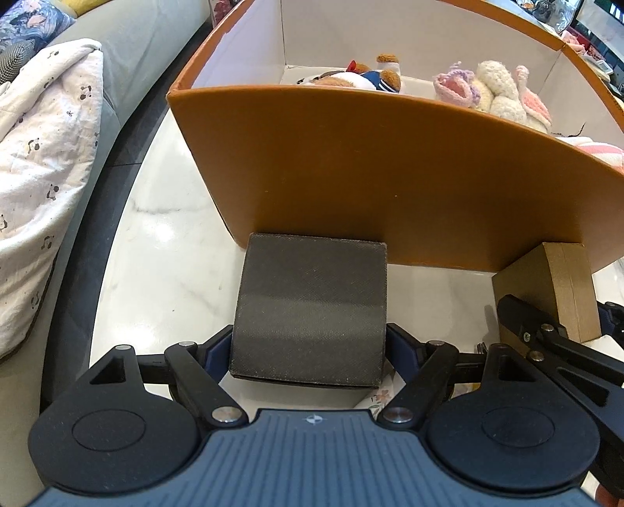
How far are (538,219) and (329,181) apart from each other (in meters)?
0.10

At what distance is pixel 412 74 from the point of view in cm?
24.2

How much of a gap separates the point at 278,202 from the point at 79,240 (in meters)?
0.79

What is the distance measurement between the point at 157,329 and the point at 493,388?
177 mm

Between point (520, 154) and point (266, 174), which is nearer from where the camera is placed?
point (520, 154)

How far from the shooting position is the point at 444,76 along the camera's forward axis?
0.16 metres

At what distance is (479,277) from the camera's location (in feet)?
0.57

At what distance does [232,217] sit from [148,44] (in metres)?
0.88

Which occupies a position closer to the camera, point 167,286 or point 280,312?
point 280,312

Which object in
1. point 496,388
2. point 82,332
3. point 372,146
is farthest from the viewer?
point 82,332

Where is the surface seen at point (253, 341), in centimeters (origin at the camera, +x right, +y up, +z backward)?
(-2.6, -3.5, -12.0)

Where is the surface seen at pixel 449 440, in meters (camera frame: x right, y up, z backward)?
(0.029, -0.039, -0.049)

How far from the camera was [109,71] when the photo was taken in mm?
475

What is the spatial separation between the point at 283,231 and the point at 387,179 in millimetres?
64

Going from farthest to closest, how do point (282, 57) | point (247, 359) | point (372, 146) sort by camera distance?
point (282, 57) > point (247, 359) > point (372, 146)

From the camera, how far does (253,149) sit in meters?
0.09

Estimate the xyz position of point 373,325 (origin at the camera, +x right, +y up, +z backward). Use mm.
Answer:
(26, -28, -122)

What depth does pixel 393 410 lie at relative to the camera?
2.44 inches

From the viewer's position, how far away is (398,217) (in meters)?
0.13

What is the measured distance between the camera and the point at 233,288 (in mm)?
171

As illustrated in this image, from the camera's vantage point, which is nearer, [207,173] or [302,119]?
[302,119]

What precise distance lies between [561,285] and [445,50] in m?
0.24

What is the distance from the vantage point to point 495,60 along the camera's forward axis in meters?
0.20
